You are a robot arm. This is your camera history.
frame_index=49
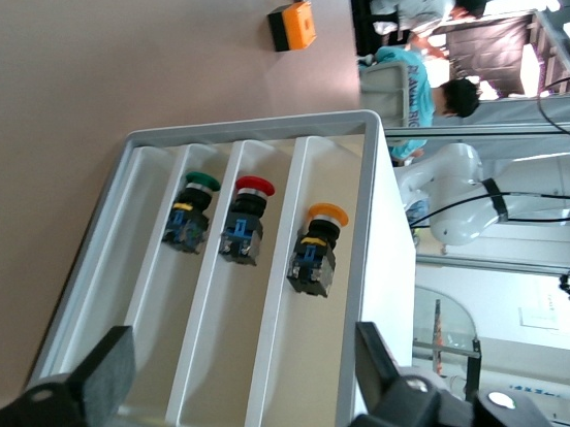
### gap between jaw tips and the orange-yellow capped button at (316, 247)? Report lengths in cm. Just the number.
18.1

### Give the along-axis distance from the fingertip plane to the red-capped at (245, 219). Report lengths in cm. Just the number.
19.1

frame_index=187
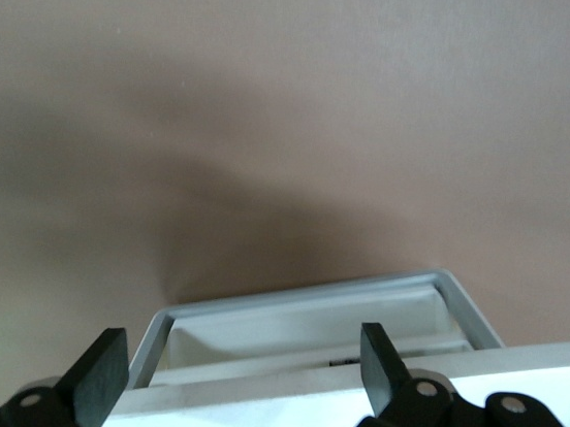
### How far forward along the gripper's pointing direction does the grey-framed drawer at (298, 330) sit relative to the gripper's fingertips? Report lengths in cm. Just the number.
19.7

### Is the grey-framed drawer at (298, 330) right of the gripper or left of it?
right

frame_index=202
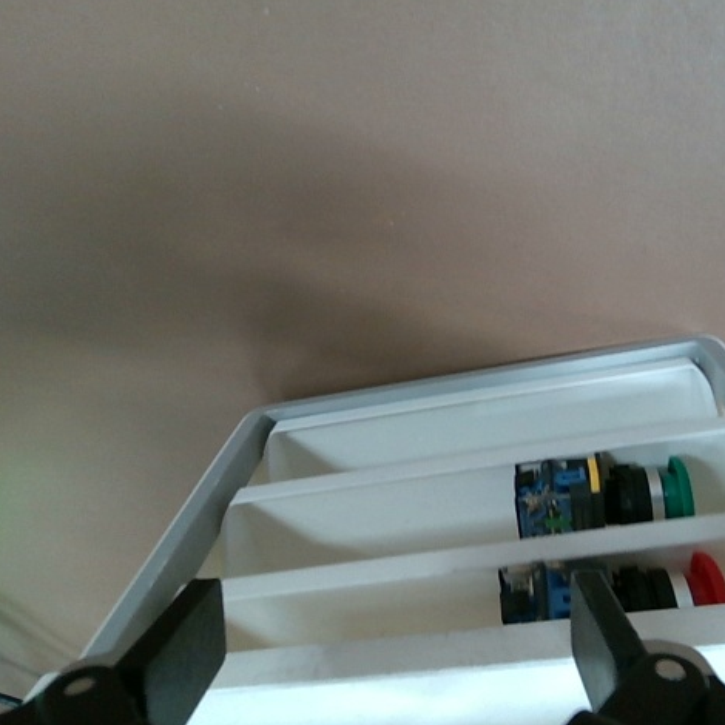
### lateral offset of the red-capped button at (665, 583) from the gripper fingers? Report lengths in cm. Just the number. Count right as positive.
+8.8

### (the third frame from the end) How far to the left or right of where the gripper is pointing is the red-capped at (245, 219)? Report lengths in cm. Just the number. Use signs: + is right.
-1.3

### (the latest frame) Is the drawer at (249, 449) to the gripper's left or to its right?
left

